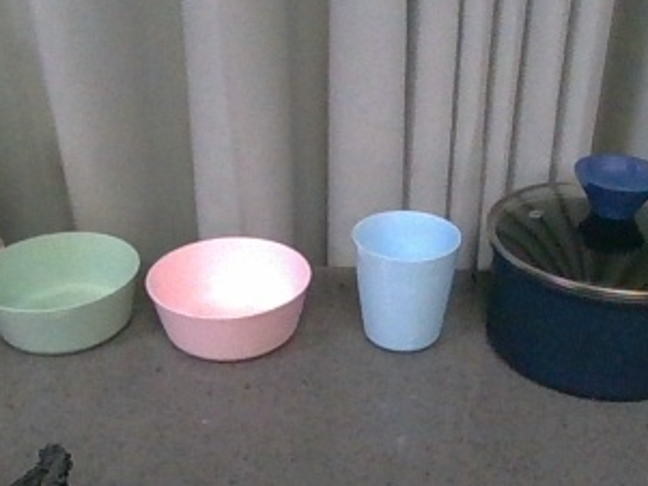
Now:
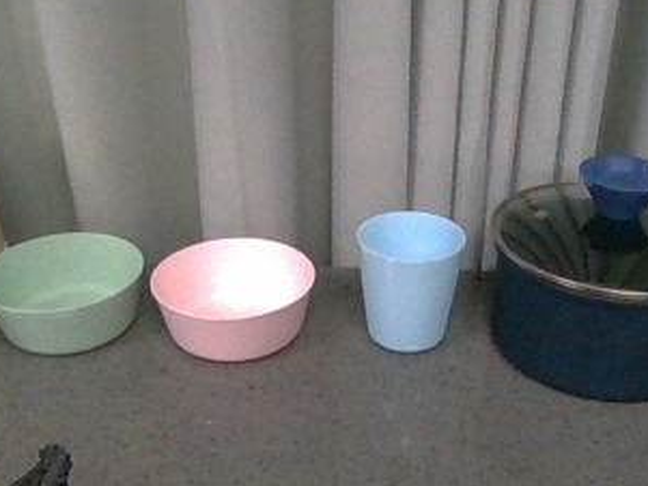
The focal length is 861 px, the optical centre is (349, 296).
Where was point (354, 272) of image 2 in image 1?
[350, 271]
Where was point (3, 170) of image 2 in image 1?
out of view
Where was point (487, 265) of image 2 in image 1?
[483, 265]
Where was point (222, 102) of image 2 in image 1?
[218, 101]
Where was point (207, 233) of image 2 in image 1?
[203, 232]
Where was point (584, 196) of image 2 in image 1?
[579, 196]
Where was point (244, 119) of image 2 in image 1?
[240, 118]
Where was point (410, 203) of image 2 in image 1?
[406, 202]
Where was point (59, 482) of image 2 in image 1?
on the gripper
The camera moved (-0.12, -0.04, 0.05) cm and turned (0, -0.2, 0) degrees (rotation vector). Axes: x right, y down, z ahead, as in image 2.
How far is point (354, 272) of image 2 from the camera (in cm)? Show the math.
Match in image 1: (350, 271)
Lens distortion: small
Without the rotation = (350, 271) rotated by (0, 0.2, 0) degrees = (353, 271)
Shift in x = 353 − 354 = -1 px, too small to triangulate
Depth ≈ 71.2 cm
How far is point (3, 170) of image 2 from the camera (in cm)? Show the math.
Match in image 1: out of view, so can't triangulate
Depth ≈ 72.3 cm
